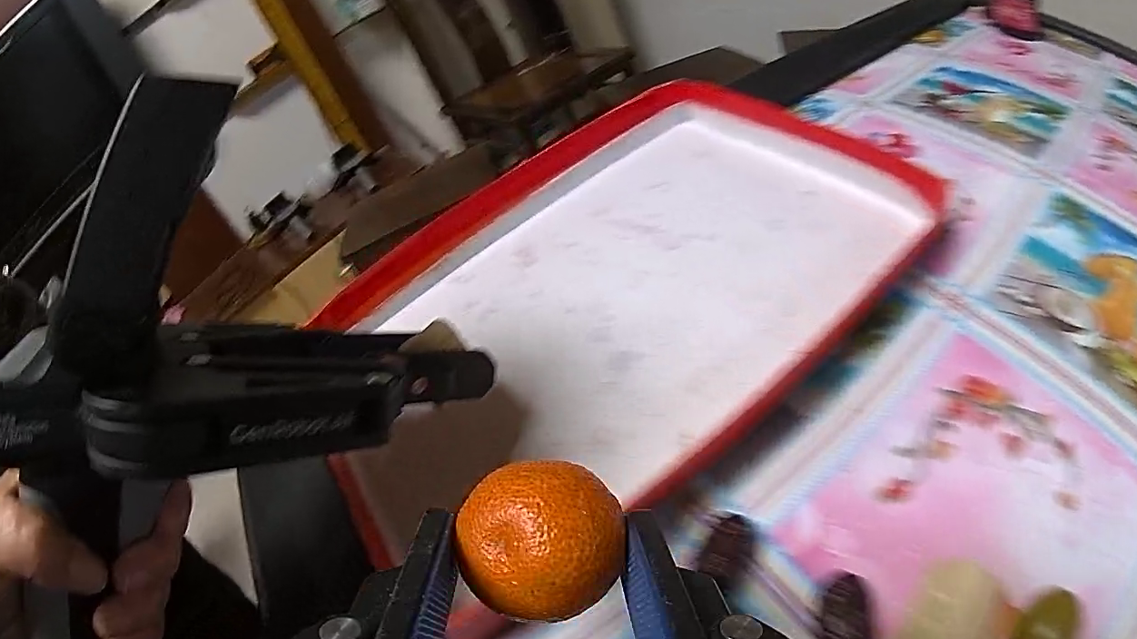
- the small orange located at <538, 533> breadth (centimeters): 3.5
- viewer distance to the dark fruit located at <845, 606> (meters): 0.134
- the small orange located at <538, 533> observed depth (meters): 0.103
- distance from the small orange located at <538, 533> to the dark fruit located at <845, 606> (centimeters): 10.1
